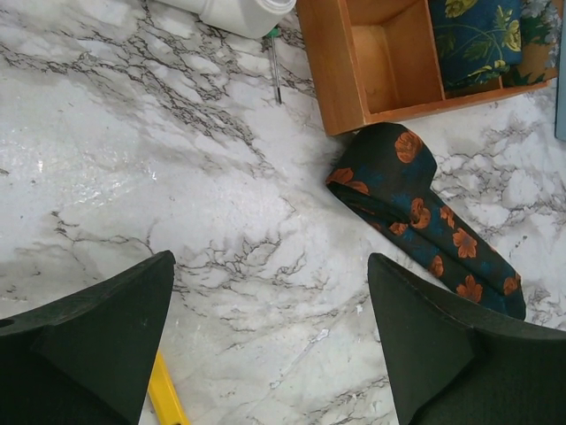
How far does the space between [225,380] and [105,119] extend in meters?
0.19

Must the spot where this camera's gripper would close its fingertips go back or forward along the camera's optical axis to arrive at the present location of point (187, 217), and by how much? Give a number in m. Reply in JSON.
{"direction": "forward", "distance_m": 0.084}

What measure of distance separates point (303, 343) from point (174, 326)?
104mm

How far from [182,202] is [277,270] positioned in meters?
0.09

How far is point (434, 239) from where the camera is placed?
332 millimetres

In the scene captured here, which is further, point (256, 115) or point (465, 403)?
point (256, 115)

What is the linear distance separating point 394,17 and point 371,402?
13.41 inches

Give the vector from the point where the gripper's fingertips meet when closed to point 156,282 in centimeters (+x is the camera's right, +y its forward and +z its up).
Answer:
(-4.1, -2.1, -0.5)

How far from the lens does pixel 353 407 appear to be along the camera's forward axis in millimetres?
301

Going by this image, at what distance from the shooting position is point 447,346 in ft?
0.25

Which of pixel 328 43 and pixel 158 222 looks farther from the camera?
pixel 328 43

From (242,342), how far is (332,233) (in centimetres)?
11.1

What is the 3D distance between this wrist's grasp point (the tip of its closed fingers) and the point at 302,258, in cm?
12.9

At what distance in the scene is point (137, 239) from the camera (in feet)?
0.72

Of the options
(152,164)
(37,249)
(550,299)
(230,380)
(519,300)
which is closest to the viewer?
(37,249)

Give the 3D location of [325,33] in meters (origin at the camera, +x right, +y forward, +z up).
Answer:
(0.029, 0.250, 0.133)

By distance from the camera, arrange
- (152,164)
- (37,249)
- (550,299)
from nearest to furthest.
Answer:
(37,249) < (152,164) < (550,299)

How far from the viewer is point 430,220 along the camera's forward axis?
0.33 m

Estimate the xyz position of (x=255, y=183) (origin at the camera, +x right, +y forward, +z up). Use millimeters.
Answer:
(-23, 256, 24)

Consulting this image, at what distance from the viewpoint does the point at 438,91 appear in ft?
0.92

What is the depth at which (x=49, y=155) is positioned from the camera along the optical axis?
0.20 m

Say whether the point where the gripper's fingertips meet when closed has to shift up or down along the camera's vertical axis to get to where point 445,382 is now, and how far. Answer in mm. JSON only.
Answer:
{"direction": "down", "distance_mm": 19}

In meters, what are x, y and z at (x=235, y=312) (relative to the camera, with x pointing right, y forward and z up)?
(-0.036, 0.250, -0.069)

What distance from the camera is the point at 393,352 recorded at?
4.54 inches

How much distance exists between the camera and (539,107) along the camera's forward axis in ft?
1.44

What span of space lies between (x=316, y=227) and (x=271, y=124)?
0.289ft
